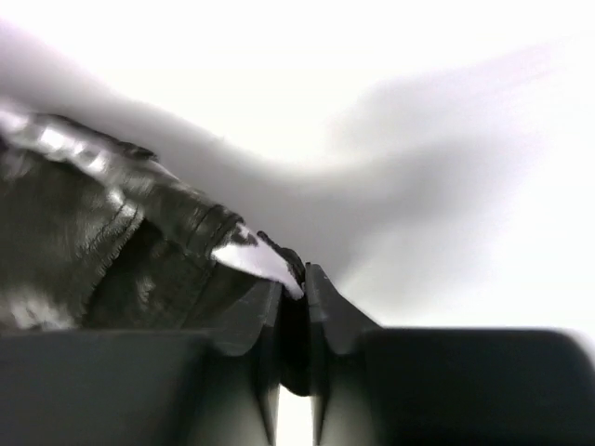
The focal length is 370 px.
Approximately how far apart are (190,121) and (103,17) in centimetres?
6.6

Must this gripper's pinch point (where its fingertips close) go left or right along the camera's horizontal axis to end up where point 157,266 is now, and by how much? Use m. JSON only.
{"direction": "left", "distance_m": 0.056}

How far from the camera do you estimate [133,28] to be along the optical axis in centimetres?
18.4

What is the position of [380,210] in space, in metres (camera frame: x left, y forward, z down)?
(-0.048, 0.203, -0.006)

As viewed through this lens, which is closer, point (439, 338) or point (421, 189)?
point (439, 338)

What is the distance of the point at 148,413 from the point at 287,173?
17.5cm

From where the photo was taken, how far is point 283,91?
0.621 feet

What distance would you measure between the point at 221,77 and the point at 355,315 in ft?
0.49

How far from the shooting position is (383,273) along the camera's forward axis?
0.21m

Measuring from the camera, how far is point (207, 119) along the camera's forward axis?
0.20 meters

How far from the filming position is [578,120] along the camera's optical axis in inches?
7.22

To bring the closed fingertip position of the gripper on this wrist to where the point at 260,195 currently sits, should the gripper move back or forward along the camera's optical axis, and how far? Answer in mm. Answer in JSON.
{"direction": "forward", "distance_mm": 55}

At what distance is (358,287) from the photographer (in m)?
0.22

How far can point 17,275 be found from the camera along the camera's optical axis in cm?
16.0

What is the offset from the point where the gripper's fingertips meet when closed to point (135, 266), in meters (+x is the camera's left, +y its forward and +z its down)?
(0.066, 0.002, -0.002)

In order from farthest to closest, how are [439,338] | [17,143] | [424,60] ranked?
[424,60]
[17,143]
[439,338]

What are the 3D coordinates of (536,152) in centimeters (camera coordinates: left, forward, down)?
(-12.7, 18.9, -3.6)

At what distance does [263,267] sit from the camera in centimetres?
12.9

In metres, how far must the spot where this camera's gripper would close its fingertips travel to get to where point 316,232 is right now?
0.06

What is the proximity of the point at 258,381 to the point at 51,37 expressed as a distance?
0.21 meters

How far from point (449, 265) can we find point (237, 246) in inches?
5.33

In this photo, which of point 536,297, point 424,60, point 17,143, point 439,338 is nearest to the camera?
point 439,338

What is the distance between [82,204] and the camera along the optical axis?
15.0 cm

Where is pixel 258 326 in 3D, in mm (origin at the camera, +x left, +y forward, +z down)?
(8, 84, 24)

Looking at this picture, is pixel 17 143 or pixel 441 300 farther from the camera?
pixel 441 300

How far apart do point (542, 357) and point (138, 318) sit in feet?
0.50

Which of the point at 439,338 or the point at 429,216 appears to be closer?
the point at 439,338
